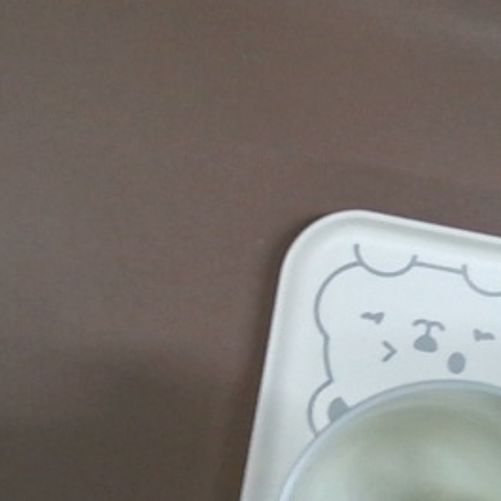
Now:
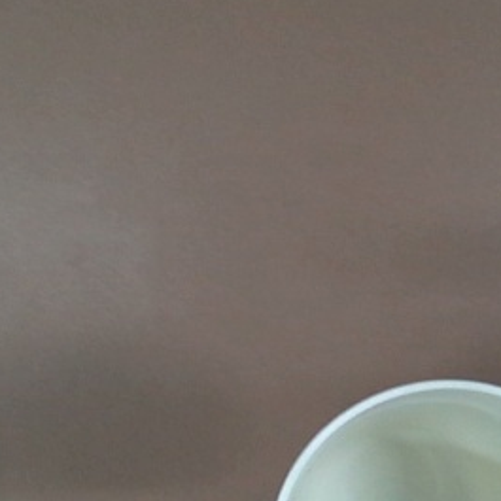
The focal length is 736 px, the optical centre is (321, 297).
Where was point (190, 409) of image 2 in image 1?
out of view
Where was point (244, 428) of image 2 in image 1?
out of view
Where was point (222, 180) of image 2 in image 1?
out of view
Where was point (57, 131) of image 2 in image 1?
out of view
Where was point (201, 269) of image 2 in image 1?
out of view
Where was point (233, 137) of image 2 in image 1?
out of view
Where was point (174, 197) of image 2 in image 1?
out of view
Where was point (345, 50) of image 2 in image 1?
out of view
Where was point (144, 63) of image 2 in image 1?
out of view
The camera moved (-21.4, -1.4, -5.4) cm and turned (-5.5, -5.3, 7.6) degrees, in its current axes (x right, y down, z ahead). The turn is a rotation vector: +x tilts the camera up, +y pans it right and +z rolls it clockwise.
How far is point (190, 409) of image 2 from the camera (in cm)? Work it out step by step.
Match in image 1: out of view, so can't triangulate
Estimated depth ~ 37.0 cm
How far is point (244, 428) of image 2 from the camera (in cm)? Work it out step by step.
Match in image 1: out of view, so can't triangulate
Estimated depth ~ 37.2 cm
